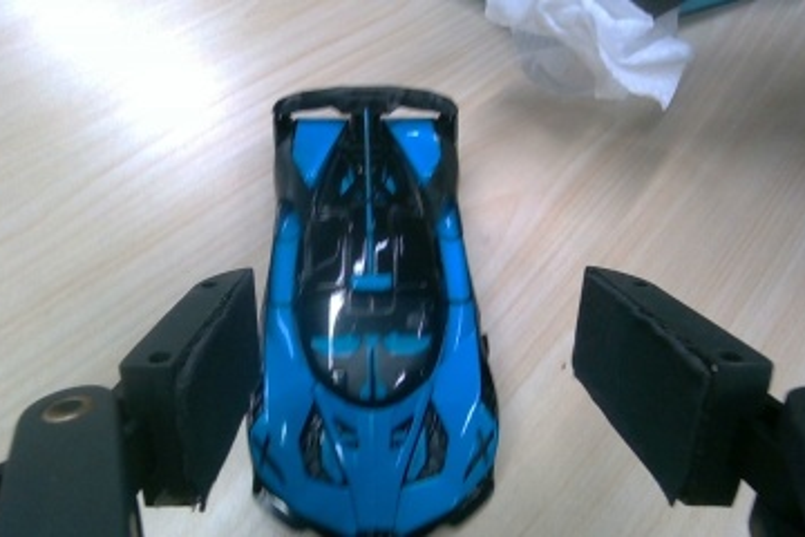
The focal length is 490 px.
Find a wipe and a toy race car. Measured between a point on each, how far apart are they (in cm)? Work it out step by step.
Wipe: at (604, 52), depth ≈ 17.7 cm
Toy race car: at (374, 415), depth ≈ 13.0 cm
Gap across the image ≈ 14.6 cm
Depth gap = 17.7 - 13.0 = 4.7 cm
Total distance = sqrt(gap across the image^2 + depth gap^2) = sqrt(14.6^2 + 4.7^2) = 15.3 cm
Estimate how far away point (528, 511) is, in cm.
13.8
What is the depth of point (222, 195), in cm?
19.9
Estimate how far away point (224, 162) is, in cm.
20.9
